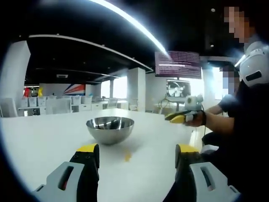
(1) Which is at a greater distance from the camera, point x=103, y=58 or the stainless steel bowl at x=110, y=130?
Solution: point x=103, y=58
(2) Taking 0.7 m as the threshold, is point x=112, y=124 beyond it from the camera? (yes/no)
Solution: No
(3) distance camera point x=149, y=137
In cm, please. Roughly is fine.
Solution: 40
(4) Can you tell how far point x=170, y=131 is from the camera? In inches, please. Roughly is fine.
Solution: 18
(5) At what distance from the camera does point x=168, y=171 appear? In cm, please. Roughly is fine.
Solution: 17
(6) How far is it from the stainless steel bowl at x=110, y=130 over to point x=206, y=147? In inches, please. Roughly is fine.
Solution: 19
